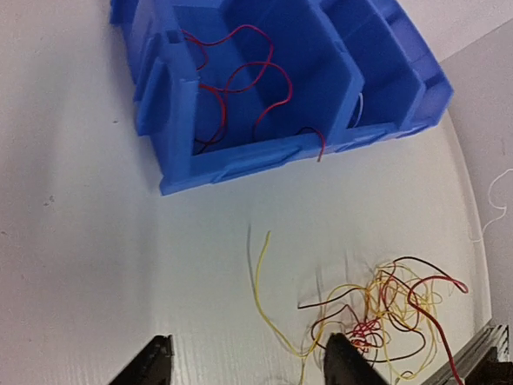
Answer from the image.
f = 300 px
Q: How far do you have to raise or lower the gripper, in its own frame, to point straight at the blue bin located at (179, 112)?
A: 0.065 meters up
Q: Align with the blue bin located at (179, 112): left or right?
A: Left
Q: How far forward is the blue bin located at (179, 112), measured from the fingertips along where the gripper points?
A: 0.093 meters
